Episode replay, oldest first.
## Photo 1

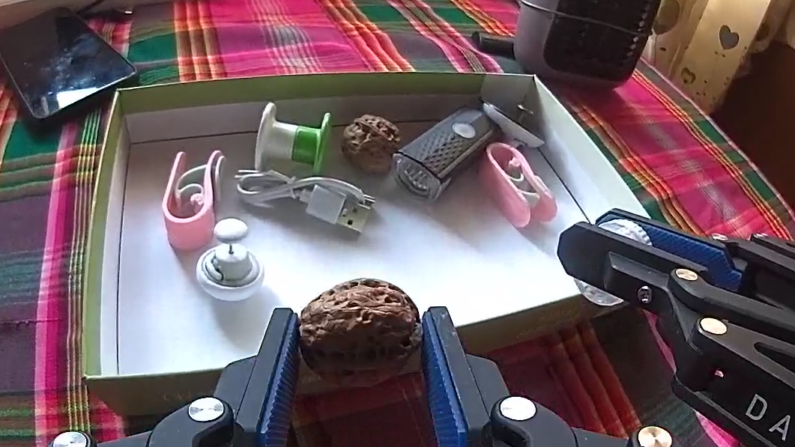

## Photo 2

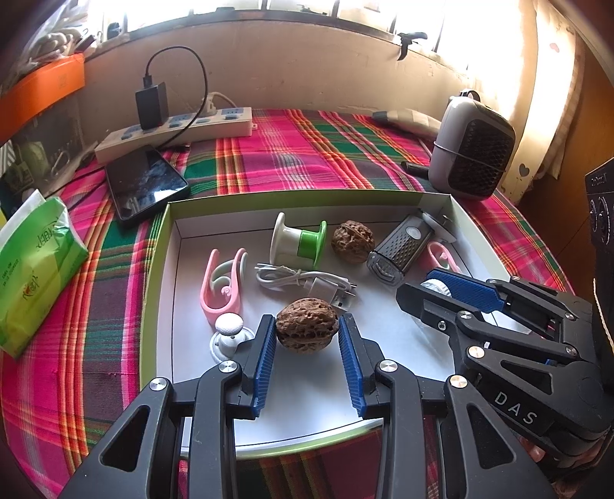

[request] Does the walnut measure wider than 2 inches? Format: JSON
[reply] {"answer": false}
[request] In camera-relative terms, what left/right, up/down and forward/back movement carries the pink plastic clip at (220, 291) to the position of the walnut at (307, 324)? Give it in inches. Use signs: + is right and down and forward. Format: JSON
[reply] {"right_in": 1.9, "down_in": 0.5, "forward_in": -0.7}
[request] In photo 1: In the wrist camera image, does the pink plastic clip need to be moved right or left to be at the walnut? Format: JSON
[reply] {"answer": "left"}
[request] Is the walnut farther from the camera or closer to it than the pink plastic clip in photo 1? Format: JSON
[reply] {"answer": "closer"}
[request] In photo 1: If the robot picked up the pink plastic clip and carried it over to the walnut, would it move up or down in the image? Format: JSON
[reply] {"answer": "down"}
